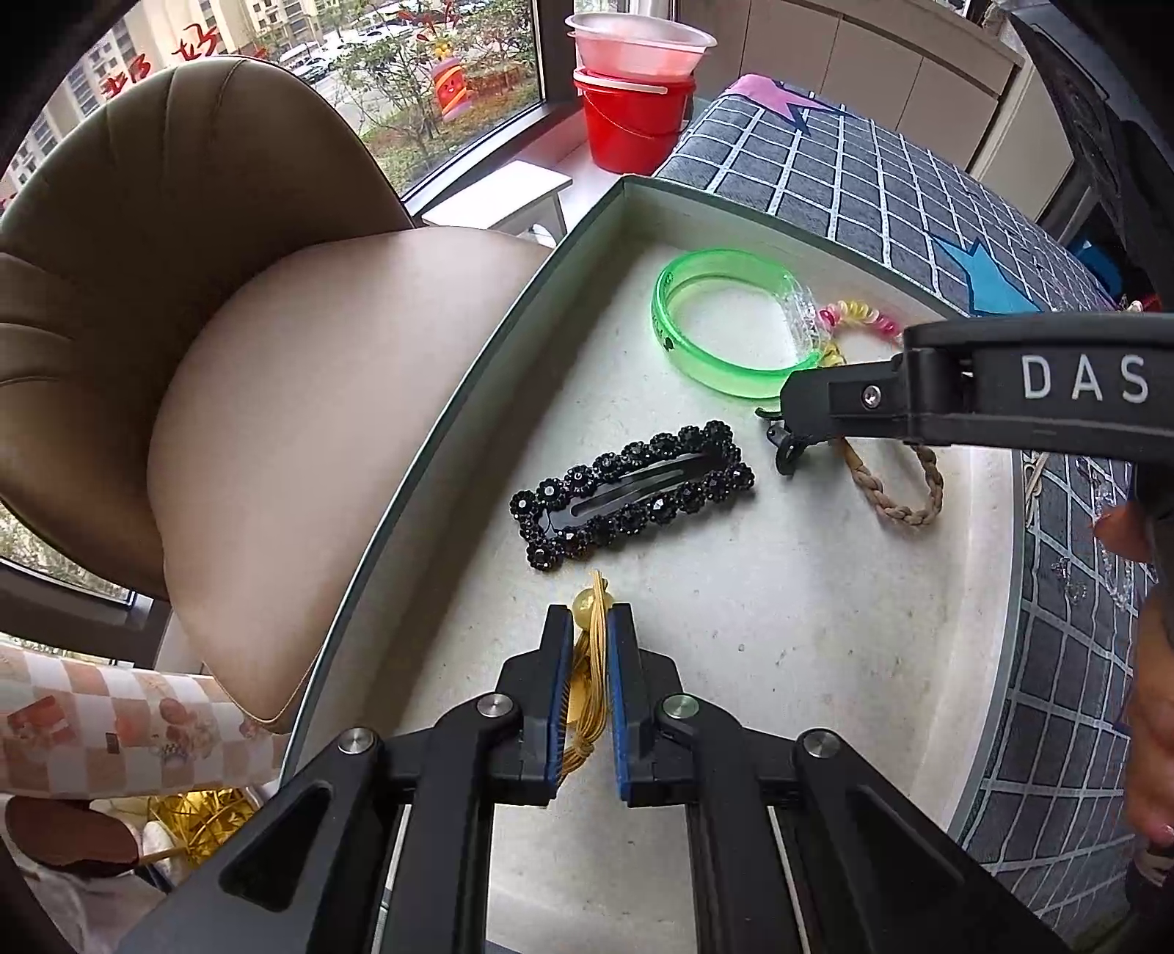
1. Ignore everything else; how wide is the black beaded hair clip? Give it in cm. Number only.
2.6
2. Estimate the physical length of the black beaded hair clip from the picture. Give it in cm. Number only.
7.9
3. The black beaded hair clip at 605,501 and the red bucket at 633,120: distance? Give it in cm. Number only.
124.1
